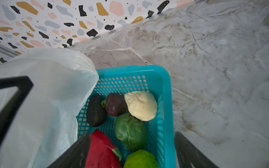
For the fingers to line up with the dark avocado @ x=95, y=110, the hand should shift 4 inches left.
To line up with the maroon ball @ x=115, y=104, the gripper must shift left.
